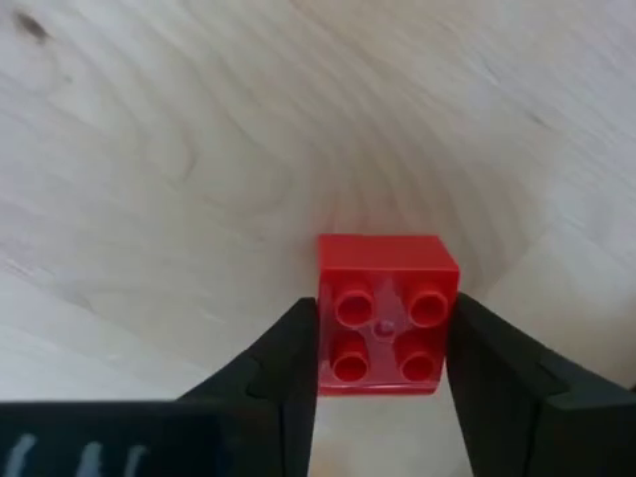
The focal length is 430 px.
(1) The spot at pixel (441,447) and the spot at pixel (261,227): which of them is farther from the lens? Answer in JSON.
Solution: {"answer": "spot at pixel (441,447)"}
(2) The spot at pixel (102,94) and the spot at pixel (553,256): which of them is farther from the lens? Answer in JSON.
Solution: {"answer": "spot at pixel (553,256)"}
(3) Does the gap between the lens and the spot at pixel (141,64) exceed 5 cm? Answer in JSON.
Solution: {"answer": true}
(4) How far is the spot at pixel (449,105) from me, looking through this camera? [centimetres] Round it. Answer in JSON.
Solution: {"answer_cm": 10}
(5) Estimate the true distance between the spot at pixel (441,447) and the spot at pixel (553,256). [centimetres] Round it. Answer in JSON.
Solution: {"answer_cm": 8}
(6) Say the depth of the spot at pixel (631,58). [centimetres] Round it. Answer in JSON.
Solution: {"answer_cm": 10}
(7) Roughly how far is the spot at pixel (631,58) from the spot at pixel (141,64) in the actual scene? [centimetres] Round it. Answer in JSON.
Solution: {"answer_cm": 11}
